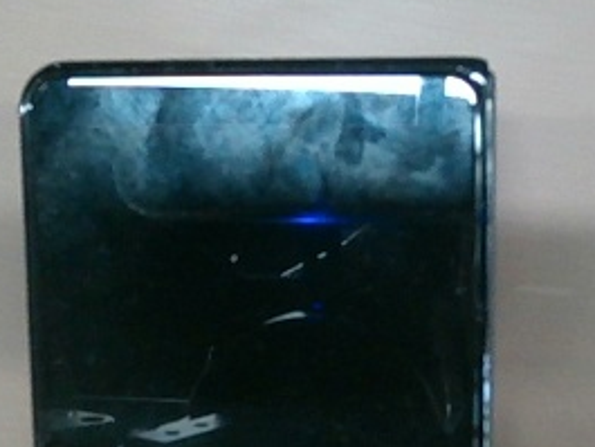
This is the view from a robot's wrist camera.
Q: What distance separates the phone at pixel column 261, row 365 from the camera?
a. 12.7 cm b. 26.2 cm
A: a
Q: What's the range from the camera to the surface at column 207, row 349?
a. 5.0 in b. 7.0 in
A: a
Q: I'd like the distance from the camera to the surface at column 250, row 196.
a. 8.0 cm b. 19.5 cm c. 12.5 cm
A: c
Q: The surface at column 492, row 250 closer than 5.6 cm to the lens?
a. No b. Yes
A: a
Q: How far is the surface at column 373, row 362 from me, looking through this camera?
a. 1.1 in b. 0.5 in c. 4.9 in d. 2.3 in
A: c
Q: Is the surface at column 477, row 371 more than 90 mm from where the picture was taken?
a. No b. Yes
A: b
